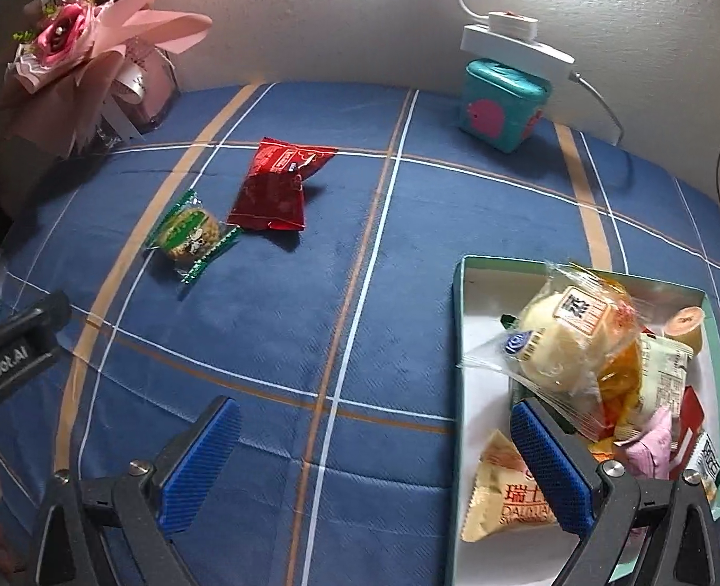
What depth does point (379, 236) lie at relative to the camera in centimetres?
25.4

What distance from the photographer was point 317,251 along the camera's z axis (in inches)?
9.85

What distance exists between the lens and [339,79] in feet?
1.236

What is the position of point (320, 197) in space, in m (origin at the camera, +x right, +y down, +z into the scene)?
(-0.035, -0.083, 0.275)

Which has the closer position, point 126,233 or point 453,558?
point 453,558

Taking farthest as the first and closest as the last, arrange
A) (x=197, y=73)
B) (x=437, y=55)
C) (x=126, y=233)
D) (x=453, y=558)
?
(x=197, y=73) → (x=437, y=55) → (x=126, y=233) → (x=453, y=558)

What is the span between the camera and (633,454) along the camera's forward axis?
126 millimetres

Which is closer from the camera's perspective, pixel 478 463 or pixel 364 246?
pixel 478 463

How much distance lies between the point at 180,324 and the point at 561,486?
25.3 centimetres

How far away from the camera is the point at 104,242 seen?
0.879 feet

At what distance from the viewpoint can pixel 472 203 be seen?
27.0cm

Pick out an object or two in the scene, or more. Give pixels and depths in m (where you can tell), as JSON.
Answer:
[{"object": "white power strip", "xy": [516, 43], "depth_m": 0.220}, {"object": "red packet", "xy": [277, 187], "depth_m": 0.241}, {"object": "teal box", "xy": [503, 103], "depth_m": 0.258}, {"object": "green-wrapped snack", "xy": [190, 235], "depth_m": 0.240}, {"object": "pink packet", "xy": [650, 446]}, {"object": "clear-wrapped bun", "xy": [563, 342]}]

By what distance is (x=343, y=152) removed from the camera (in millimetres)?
303

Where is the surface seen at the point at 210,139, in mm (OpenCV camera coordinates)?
(-180, -183, 330)

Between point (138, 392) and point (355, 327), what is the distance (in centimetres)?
17.6

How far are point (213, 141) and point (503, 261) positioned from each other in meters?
0.335

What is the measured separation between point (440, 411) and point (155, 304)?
234 mm

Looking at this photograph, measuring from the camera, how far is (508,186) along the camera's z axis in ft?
0.925
